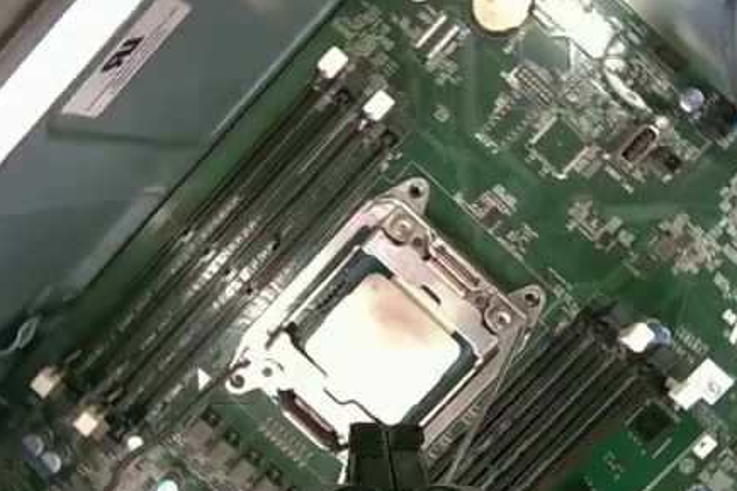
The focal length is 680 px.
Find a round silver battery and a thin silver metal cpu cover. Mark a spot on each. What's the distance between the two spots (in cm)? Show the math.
Round silver battery: pixel (500, 2), depth ≈ 22.7 cm
Thin silver metal cpu cover: pixel (466, 276), depth ≈ 23.2 cm
Gap in the image plane ≈ 9.3 cm
Depth gap = 23.2 - 22.7 = 0.5 cm
Total distance = √(gap in the image plane² + depth gap²) = √(9.3² + 0.5²) = 9.3 cm
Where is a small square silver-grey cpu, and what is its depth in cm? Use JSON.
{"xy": [382, 337], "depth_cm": 23.2}
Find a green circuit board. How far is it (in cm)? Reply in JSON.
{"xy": [603, 189], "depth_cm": 23.4}
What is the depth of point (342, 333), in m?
0.23
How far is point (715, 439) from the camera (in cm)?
23.7
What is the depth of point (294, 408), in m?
0.24
